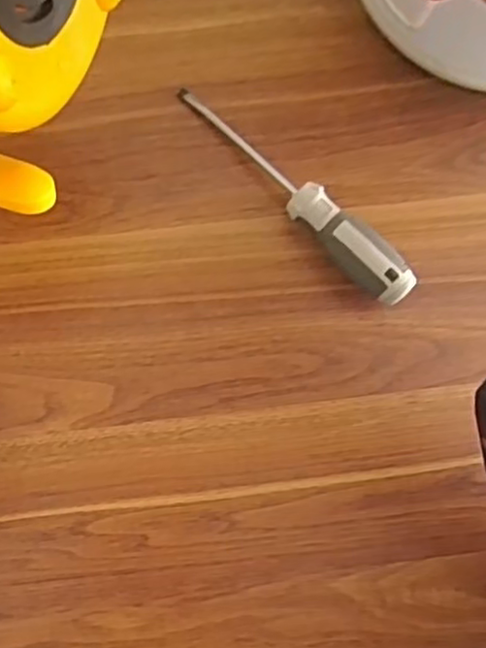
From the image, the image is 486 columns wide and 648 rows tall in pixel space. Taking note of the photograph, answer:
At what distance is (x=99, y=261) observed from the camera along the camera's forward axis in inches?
15.47

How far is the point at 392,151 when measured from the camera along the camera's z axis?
1.489 ft

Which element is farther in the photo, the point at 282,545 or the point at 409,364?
the point at 409,364

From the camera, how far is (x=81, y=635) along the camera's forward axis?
334 mm

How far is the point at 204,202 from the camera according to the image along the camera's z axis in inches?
16.30

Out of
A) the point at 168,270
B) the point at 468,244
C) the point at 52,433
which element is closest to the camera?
the point at 52,433

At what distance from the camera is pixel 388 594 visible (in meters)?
0.381

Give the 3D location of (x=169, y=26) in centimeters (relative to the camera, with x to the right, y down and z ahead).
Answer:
(-5.2, -18.4, 44.4)

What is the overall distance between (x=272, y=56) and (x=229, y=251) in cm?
13.3

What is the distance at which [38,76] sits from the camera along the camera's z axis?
0.840 ft

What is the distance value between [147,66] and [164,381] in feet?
0.667

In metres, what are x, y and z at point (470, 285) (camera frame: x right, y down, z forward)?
(0.139, -0.018, 0.446)

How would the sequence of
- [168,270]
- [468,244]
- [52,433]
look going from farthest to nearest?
[468,244], [168,270], [52,433]

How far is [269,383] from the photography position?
396 millimetres

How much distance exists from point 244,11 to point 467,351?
25.9 centimetres

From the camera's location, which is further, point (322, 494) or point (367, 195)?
point (367, 195)

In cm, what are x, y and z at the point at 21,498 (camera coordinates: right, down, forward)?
(-13.2, 10.4, 34.7)

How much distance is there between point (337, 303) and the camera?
0.418m

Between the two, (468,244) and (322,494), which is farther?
(468,244)

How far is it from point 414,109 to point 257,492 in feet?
0.890

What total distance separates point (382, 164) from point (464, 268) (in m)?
0.084

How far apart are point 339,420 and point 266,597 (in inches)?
4.61

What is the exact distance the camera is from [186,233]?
0.407 meters
